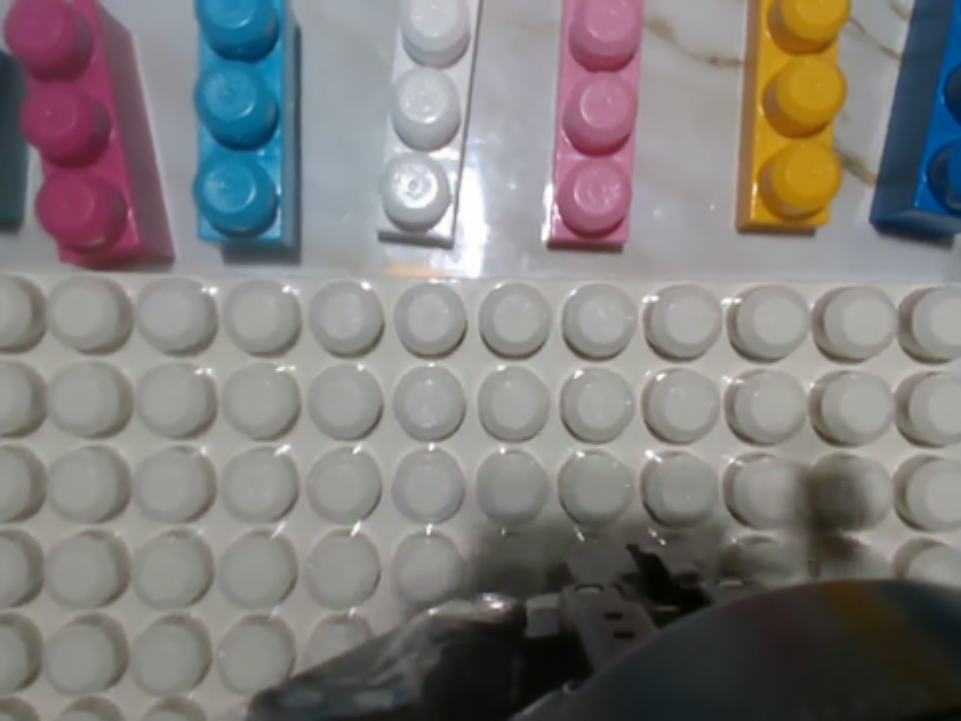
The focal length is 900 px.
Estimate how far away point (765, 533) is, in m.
0.347
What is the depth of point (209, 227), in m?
0.330
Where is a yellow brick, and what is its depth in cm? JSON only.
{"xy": [793, 87], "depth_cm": 33.7}
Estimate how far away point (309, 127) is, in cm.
37.3
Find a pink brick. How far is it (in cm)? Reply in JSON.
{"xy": [101, 201], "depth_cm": 31.8}
